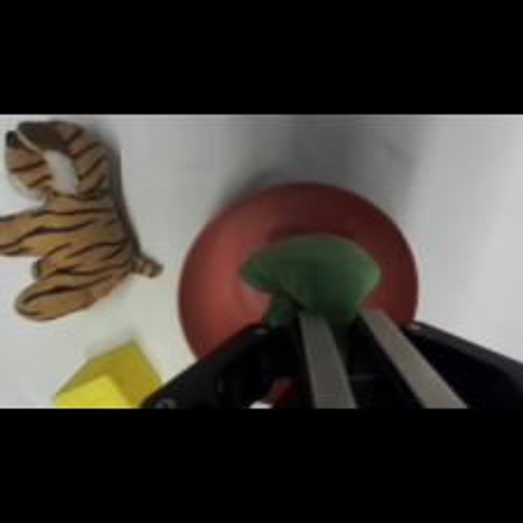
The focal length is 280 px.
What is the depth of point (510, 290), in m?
0.26
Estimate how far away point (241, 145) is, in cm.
22.8
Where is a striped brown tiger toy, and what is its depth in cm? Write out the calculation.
Position in the image: (78, 236)
Opposite edges: (14, 132), (93, 301)
Apparent span = √((93 − 14)² + (301 − 132)²) = 187 px
Real span ≈ 12.1 cm
Distance = focal length × real span ÷ apparent span = 280 × 12.1 ÷ 187 = 18.1 cm
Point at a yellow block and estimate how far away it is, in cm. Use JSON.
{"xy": [117, 379], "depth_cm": 23.3}
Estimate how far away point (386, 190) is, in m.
0.24
